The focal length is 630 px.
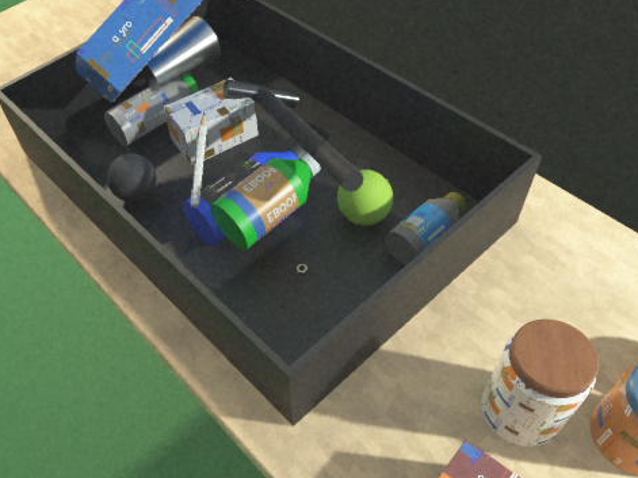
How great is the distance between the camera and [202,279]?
0.788m

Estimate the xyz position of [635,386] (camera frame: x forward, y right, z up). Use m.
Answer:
(0.592, 0.283, -0.133)

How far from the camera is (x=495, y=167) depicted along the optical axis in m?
0.807

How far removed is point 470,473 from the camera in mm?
572

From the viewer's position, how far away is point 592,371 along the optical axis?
0.575m

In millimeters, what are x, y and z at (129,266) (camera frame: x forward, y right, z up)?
(805, -248, -35)

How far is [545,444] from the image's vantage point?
66.5cm

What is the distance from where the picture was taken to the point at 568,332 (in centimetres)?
60.0

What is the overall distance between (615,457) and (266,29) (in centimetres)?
74.5

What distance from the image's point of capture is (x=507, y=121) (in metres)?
1.314

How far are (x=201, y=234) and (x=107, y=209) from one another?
132 millimetres

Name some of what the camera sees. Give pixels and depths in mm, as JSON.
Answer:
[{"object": "bottle", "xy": [424, 226], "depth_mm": 776}, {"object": "jar", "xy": [539, 382], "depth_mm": 568}, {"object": "box", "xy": [221, 121], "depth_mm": 888}]

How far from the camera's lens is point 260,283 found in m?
0.784
